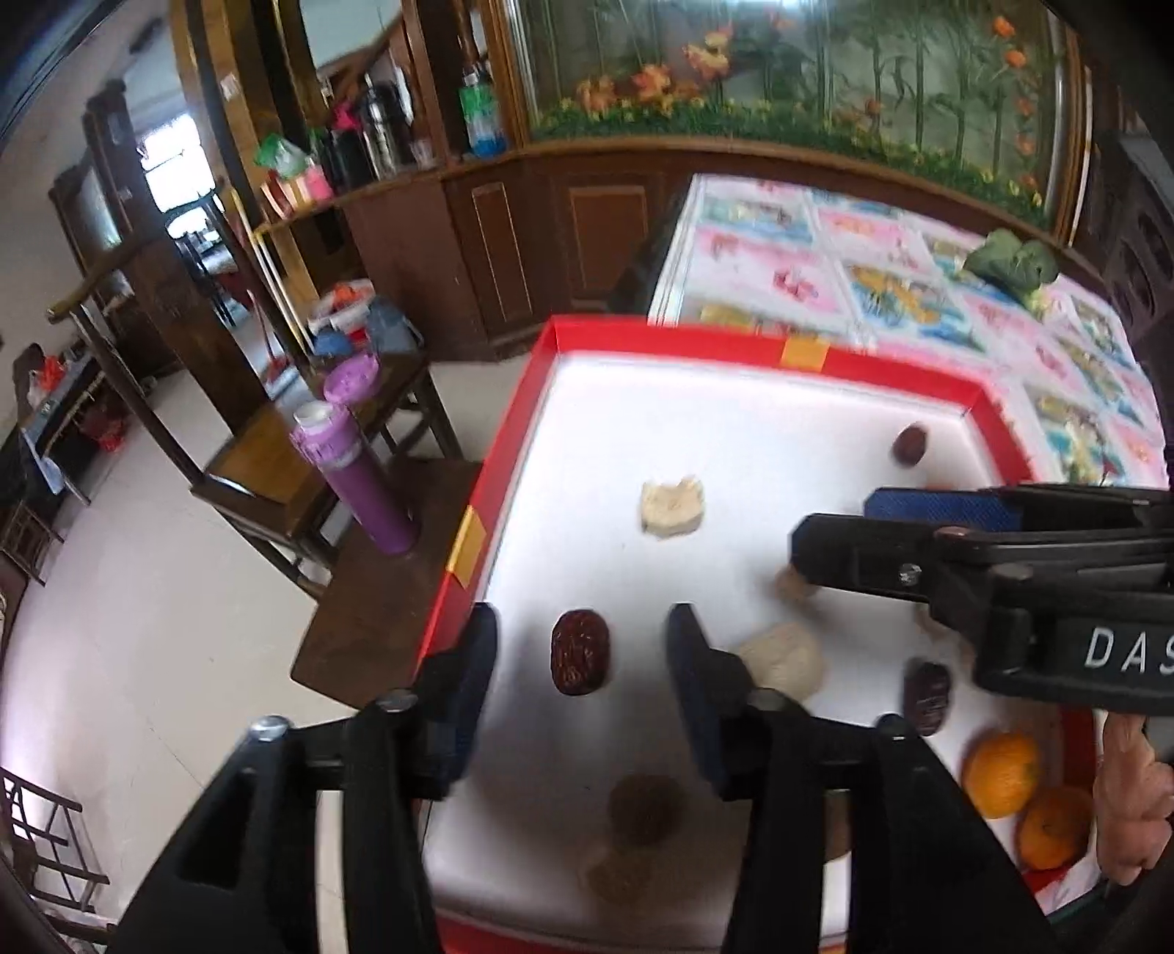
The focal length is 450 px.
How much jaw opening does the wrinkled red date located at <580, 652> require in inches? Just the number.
0.7
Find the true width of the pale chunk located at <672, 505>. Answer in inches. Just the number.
1.0
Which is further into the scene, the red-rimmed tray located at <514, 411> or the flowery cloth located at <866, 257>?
flowery cloth
